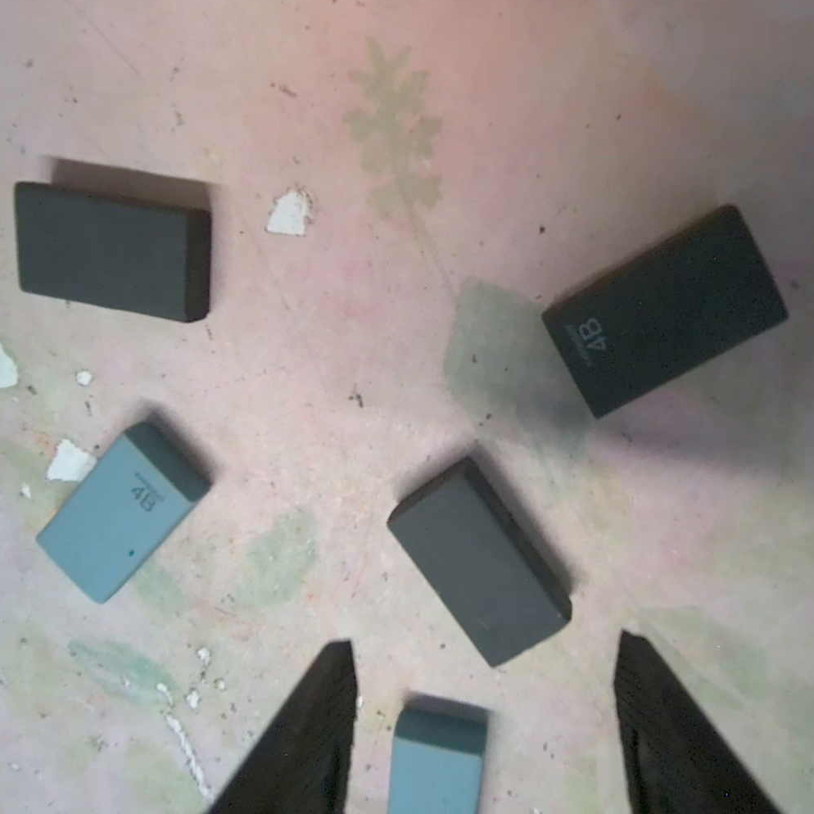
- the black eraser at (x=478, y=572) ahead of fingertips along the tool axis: 3.4 centimetres
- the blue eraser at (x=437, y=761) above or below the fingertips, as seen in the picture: Below
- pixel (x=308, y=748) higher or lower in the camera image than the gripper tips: Lower
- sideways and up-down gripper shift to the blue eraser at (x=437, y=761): Left: 1.0 centimetres and down: 7.0 centimetres
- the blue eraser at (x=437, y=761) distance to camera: 14.7 centimetres
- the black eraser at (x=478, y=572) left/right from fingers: Right: 0.1 centimetres
